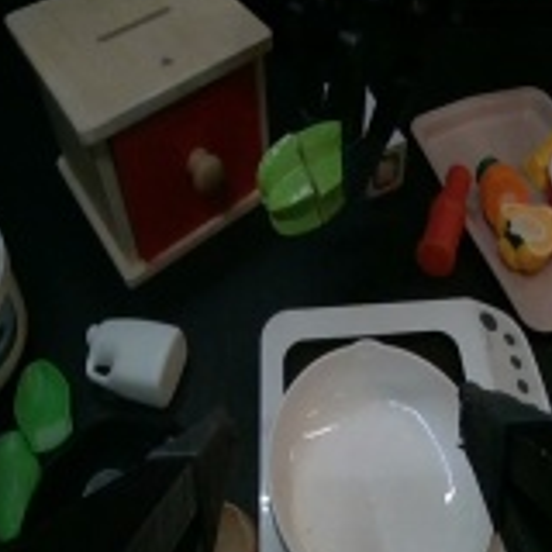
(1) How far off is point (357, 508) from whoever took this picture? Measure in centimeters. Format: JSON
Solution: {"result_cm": 29.3}
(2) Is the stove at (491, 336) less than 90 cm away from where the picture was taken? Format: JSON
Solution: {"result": true}
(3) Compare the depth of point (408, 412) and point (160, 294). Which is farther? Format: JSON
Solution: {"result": "point (160, 294)"}
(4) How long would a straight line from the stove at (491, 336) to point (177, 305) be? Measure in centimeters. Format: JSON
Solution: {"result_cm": 26.1}
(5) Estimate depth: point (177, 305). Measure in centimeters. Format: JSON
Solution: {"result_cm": 47.8}
